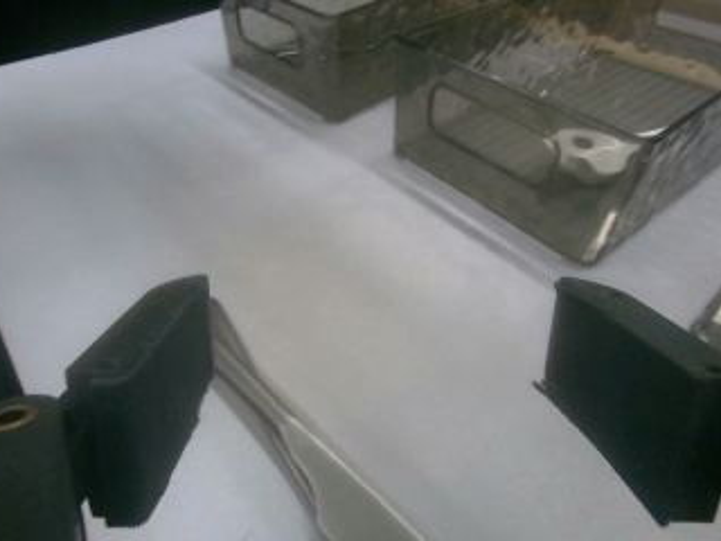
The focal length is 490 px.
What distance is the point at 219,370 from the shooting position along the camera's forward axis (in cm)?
21.3

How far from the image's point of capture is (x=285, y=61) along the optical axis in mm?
367

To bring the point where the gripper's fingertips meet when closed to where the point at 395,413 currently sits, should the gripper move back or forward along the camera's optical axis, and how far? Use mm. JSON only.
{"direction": "forward", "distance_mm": 90}

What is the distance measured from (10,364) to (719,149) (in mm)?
400

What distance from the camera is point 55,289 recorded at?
248 millimetres

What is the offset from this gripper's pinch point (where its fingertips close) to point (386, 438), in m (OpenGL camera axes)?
(0.007, -0.060, -0.082)

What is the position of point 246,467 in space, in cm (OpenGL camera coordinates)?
(-4.4, -7.6, -18.6)

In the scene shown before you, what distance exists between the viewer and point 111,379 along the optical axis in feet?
0.202

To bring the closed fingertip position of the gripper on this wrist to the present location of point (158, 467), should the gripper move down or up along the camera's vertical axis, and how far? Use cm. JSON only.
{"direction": "down", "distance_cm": 2.3}

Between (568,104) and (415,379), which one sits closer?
(415,379)

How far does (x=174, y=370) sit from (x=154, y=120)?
0.341 meters

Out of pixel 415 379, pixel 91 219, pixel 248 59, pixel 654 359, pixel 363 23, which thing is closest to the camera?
pixel 654 359

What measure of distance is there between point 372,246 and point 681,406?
0.207 metres

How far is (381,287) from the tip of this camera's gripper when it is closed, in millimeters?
139

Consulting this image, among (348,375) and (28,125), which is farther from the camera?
(28,125)

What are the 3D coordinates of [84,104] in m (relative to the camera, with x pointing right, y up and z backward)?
(-0.223, 0.134, -0.382)

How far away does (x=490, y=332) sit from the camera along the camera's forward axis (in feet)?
0.760

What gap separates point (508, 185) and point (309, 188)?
11.8 cm

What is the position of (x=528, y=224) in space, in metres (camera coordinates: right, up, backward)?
(0.091, 0.025, -0.271)

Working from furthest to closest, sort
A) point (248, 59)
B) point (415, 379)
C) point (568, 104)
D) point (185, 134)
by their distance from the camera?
point (248, 59), point (568, 104), point (185, 134), point (415, 379)

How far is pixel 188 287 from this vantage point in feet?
0.292

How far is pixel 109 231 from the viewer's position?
0.280m

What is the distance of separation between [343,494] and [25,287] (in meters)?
0.199

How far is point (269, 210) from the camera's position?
29.2 cm

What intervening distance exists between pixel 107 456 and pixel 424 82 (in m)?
0.261

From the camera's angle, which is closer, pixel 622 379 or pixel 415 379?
pixel 622 379

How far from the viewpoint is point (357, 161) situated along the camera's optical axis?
0.329 m
